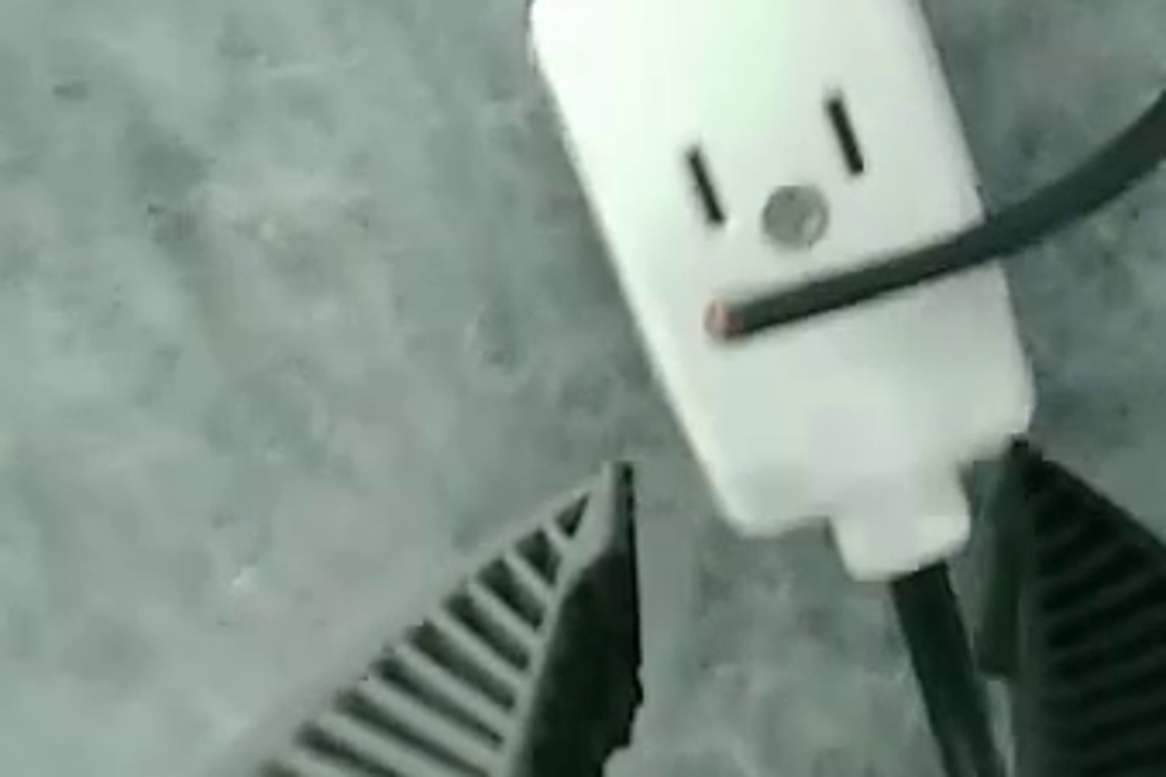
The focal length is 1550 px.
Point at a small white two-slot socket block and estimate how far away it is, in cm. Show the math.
Location: (744, 77)
Endpoints: (630, 309), (976, 183)
Size in the image = √((976 - 630)² + (309 - 183)²) = 368 px
Actual size ≈ 3.1 cm
Depth = focal length · actual size / size in the image = 1550 · 3.1 / 368 = 13.1 cm
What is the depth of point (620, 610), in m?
0.116
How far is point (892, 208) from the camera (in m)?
0.128
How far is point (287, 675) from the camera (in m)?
0.144
